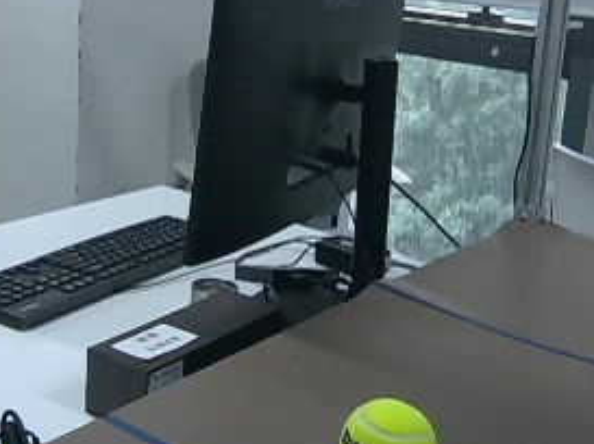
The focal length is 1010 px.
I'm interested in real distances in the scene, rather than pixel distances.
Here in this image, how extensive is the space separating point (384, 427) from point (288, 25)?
21.06 inches

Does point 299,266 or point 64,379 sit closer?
point 64,379

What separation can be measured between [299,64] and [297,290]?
0.932ft

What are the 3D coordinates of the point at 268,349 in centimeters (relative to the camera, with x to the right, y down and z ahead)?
(-2.6, 11.8, 94.3)

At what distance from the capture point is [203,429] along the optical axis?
0.790 m

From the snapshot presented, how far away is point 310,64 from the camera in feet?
3.832

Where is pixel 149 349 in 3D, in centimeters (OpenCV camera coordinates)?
(-14.6, 12.5, 100.5)

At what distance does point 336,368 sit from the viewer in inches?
35.97

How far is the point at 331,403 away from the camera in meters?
0.850

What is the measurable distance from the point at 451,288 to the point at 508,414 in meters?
0.289

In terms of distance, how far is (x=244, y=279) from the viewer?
1.333m

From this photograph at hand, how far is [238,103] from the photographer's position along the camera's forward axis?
1040 mm

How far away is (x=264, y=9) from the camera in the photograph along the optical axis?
1038 mm

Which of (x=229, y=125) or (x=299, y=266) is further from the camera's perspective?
(x=299, y=266)

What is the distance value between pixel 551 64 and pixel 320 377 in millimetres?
649

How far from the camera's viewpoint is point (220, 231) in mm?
1078

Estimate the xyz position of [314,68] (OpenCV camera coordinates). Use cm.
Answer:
(2.0, -18.0, 117.7)

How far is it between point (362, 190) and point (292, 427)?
1.578ft

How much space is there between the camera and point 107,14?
240.6 cm

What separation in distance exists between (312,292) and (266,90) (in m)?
0.278
